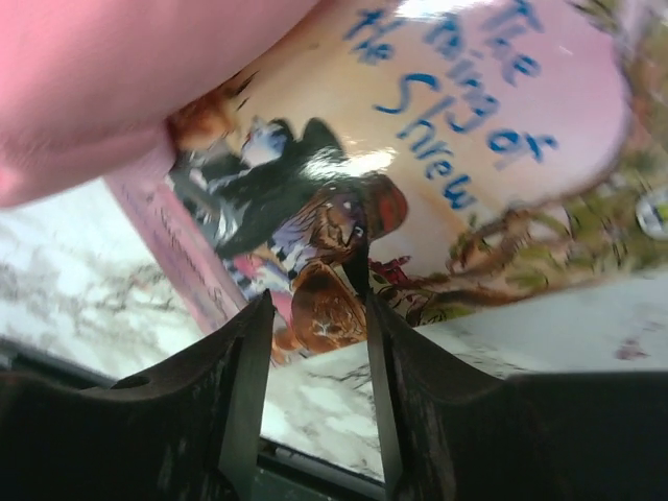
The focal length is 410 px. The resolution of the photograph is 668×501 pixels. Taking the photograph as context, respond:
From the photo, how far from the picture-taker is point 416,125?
0.12 m

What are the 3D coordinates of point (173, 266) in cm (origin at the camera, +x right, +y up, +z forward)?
(-7.9, -0.7, 19.8)

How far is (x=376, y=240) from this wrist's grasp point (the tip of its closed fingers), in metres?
0.03

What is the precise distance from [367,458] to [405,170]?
0.495 feet

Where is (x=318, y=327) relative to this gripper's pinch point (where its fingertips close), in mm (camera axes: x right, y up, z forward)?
(-1, -11, 22)

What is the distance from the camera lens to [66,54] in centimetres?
7.1

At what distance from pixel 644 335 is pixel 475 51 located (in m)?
0.10

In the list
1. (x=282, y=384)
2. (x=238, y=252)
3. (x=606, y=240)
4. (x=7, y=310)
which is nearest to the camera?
(x=606, y=240)

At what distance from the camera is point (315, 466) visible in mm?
235

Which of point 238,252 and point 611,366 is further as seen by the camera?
point 238,252

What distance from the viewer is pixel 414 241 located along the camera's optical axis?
133mm

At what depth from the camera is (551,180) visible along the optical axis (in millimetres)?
107

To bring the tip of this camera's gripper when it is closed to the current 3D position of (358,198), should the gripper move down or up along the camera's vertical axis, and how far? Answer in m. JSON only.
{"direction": "up", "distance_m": 0.037}

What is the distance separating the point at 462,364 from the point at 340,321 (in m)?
0.08

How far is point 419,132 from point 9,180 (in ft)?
0.34

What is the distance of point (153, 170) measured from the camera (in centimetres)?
17.4

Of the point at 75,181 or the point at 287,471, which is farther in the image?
the point at 287,471

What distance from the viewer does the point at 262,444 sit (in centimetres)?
24.7

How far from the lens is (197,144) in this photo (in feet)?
0.52

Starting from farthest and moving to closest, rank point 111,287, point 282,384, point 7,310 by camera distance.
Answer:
point 7,310
point 111,287
point 282,384

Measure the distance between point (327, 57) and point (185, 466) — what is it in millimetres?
108

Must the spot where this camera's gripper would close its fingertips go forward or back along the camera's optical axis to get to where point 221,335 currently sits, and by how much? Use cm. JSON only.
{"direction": "back", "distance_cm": 4.4}

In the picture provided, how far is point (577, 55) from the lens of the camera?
96 millimetres

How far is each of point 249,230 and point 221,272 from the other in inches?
1.29

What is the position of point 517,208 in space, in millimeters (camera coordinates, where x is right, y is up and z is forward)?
(51, 13, 115)

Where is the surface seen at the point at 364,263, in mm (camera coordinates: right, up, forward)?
(10, -4, 145)

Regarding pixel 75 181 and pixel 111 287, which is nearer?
pixel 75 181
